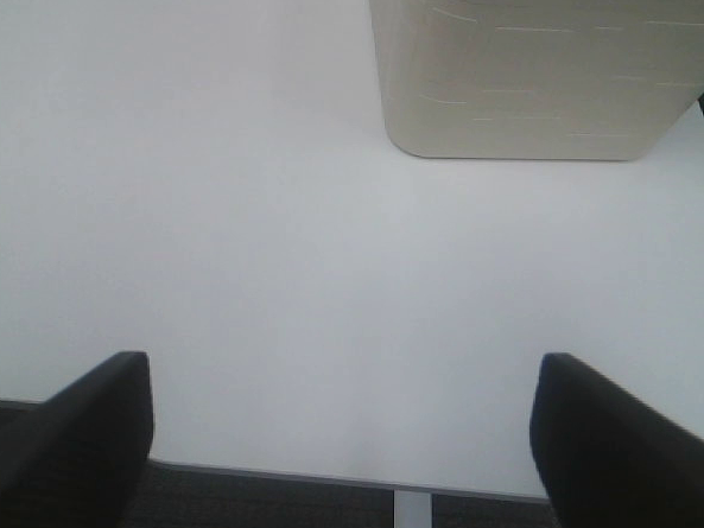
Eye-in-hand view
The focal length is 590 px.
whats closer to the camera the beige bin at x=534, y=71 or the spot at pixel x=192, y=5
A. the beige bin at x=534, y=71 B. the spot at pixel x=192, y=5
A.
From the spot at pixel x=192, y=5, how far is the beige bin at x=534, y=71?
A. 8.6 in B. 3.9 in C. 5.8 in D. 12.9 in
D.
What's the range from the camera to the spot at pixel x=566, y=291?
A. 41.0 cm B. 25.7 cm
A.
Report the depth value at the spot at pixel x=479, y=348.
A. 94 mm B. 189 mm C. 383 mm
C.
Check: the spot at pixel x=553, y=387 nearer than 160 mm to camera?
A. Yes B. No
A.
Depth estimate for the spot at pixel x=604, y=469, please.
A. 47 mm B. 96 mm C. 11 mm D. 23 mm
B.
